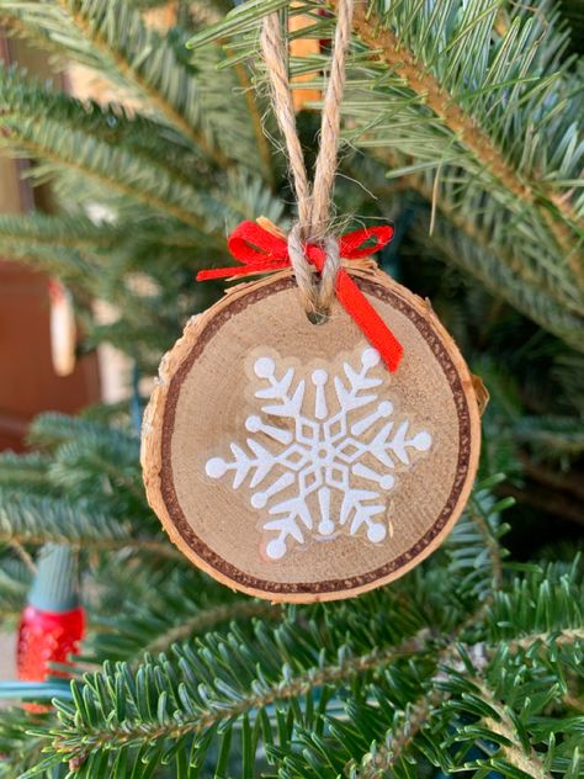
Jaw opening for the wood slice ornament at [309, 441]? About 7.0 cm across.
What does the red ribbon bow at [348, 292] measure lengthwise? Looks like 4.2 cm.
